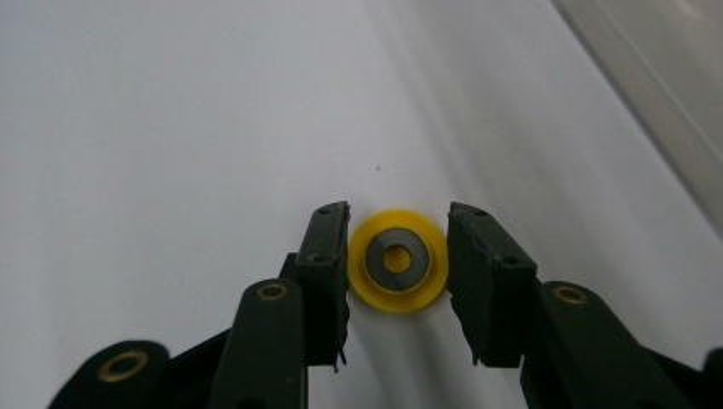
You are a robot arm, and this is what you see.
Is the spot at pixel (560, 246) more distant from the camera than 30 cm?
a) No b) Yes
a)
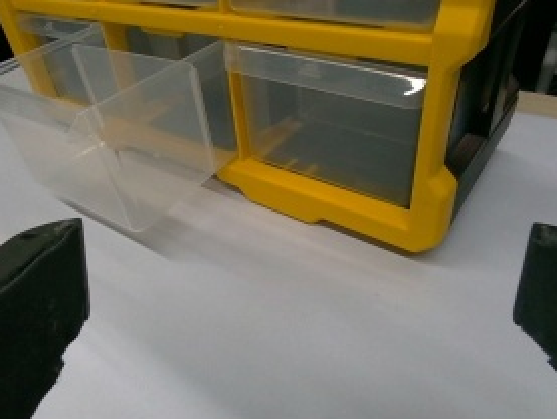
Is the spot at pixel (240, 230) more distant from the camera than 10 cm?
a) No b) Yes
b)
